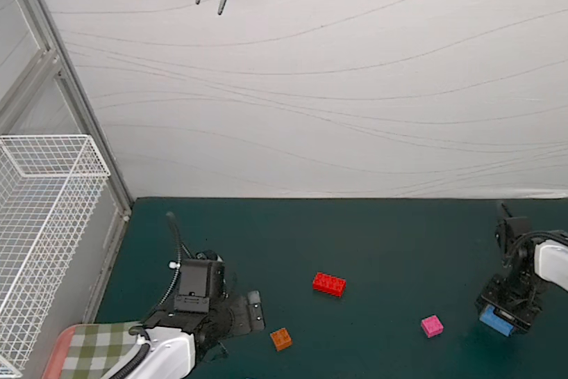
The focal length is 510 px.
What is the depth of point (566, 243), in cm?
73.0
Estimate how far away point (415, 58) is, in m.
0.998
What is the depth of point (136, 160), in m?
1.172
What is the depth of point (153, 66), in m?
0.994
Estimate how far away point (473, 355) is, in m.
1.037
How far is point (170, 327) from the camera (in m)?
0.632
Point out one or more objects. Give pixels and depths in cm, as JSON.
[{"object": "red sloped lego brick", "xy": [333, 285], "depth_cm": 106.8}]
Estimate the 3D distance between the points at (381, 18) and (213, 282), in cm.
56.7
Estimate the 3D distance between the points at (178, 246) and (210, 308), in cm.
14.3
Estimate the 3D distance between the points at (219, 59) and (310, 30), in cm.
19.0
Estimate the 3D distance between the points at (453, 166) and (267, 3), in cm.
55.3
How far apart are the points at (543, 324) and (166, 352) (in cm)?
65.4
